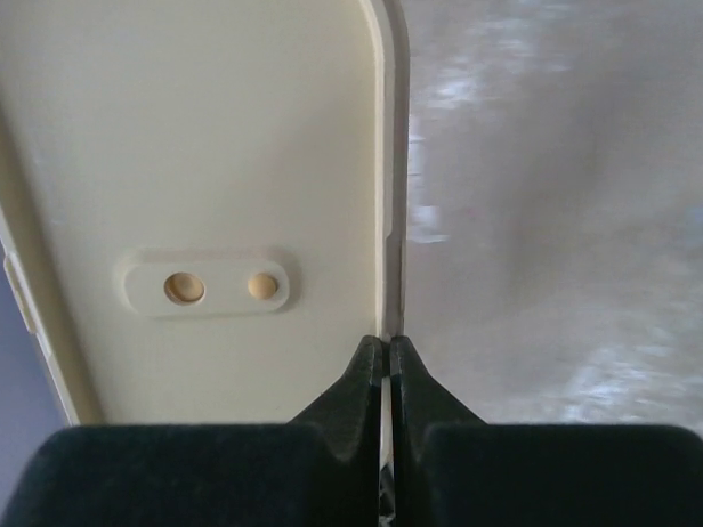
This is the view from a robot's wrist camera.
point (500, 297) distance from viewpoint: 20 centimetres.
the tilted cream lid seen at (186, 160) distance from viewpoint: 13 centimetres.
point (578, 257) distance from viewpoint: 17 centimetres.
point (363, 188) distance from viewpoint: 13 centimetres.
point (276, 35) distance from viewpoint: 11 centimetres.
